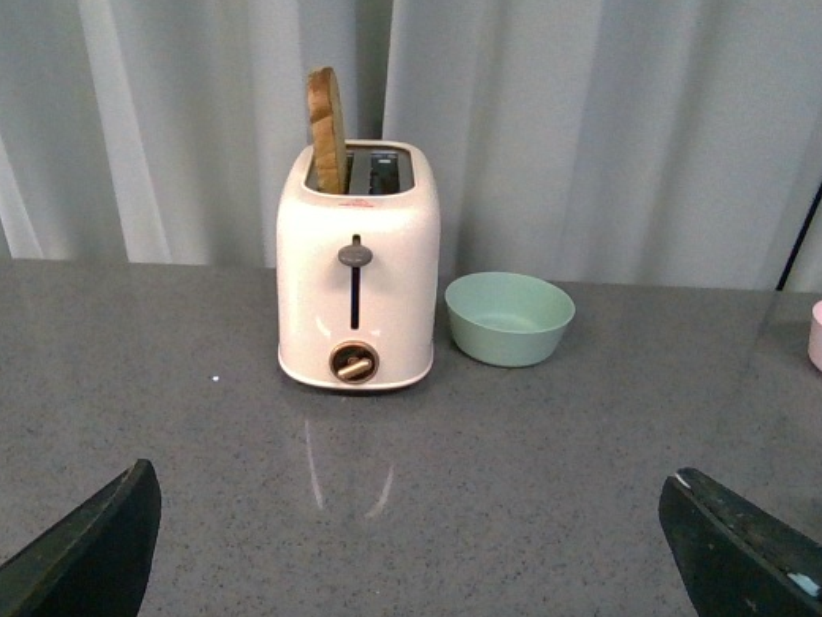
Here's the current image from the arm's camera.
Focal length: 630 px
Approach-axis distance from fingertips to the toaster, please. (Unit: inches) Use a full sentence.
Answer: The fingertips would draw level with the toaster after a forward move of 13.5 inches.
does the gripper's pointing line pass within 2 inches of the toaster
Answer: no
